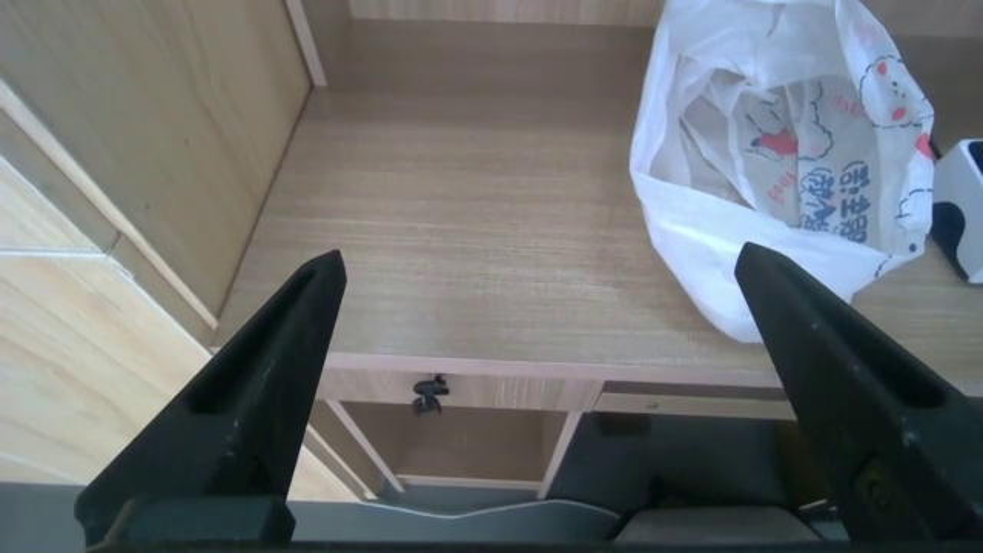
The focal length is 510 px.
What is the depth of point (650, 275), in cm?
43.1
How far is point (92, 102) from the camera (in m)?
0.274
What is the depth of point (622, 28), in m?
0.642
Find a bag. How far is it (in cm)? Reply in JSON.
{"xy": [784, 154], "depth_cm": 51.1}
